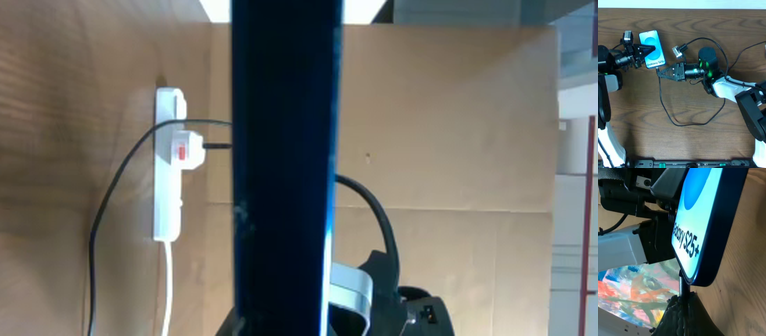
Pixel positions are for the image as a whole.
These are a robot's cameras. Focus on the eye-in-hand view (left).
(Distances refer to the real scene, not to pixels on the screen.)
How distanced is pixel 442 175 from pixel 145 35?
2.314ft

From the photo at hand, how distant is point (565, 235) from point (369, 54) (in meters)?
2.699

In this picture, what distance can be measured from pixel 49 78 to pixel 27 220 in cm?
10.3

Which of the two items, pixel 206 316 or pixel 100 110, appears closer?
pixel 100 110

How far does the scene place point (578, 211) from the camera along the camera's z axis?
119.13 inches

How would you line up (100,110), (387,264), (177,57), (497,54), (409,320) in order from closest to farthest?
(387,264), (409,320), (100,110), (177,57), (497,54)

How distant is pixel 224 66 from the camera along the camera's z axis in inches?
40.61

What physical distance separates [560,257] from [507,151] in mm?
2507

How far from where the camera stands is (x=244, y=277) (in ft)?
0.186

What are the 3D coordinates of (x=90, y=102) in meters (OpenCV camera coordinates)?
(-0.183, -0.058, 0.386)

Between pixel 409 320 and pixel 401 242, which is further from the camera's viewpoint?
pixel 401 242

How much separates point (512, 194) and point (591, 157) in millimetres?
2390

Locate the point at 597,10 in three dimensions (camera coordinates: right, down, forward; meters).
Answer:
(1.864, -0.989, 2.888)

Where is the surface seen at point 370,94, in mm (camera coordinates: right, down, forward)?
(154, -159, 994)

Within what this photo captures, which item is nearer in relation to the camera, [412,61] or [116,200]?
[116,200]

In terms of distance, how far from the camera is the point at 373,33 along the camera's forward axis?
984 millimetres

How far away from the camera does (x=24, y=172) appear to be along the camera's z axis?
0.289 metres

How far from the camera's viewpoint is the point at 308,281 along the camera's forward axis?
0.187ft

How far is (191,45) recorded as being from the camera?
0.811m

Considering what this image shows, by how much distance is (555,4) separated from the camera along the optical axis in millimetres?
2892

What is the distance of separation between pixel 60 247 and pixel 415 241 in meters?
0.810

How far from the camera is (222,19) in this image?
1.005m

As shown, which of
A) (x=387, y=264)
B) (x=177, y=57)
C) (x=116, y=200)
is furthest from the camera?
(x=177, y=57)
